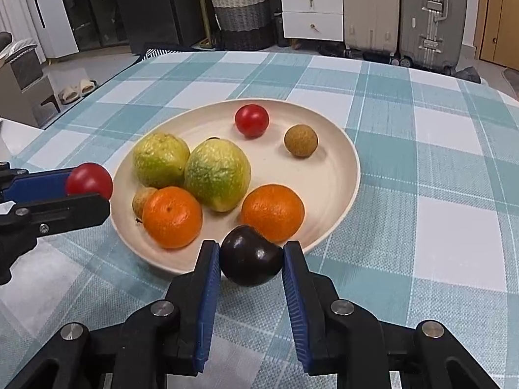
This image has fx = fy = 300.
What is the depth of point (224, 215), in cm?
23.3
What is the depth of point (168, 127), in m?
0.310
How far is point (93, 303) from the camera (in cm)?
18.7
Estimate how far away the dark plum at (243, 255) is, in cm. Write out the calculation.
Physical size: about 2.6 cm
Edge pixels: (223, 241), (273, 276)
Size in pixels = sqrt((273 - 223)^2 + (276 - 241)^2) = 61 px
Depth = focal length * physical size / size in pixels = 300 * 2.6 / 61 = 12.8 cm
